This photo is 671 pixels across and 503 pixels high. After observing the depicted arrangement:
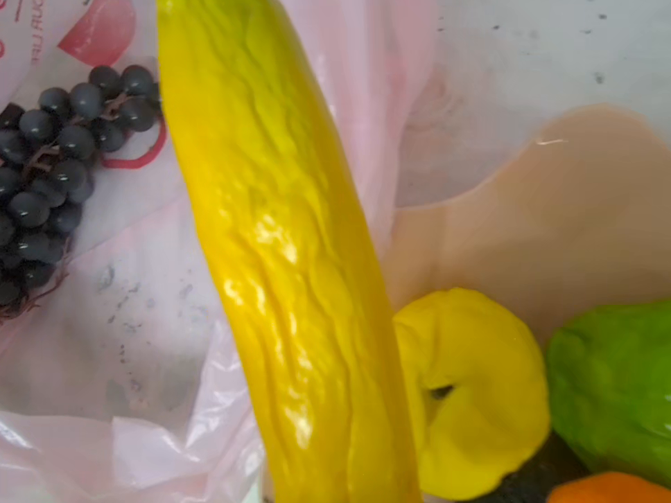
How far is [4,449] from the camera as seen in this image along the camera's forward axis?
20.4cm

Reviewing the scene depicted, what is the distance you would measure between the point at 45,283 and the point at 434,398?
265 mm

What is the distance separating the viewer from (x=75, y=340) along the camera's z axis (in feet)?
0.96

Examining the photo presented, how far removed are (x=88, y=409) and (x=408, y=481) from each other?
0.891 feet

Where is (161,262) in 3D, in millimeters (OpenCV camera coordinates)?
(-104, 7, 285)

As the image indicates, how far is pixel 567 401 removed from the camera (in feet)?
0.53

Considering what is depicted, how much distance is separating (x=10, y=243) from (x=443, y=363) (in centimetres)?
25.2

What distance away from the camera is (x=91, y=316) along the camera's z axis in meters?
0.29

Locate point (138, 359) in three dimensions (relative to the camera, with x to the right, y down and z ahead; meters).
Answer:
(-0.117, 0.061, 0.279)

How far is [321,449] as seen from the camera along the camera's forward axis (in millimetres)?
67

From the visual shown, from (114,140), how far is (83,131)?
0.055 feet

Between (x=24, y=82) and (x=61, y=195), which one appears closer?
(x=24, y=82)

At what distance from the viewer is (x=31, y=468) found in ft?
0.66

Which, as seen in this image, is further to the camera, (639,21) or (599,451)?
(639,21)

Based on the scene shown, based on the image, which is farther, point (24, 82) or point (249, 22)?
point (24, 82)

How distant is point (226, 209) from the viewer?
69 mm

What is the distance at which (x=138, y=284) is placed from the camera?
0.29 meters

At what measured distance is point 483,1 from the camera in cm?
25.5

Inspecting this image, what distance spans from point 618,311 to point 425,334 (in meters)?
0.07

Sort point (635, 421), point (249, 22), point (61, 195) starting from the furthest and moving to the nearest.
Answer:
point (61, 195) → point (635, 421) → point (249, 22)

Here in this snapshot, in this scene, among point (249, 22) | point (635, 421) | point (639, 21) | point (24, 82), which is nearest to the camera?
point (249, 22)

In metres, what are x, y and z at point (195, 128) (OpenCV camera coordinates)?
(-0.021, -0.017, 0.071)

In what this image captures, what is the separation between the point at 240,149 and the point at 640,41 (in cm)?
24.6
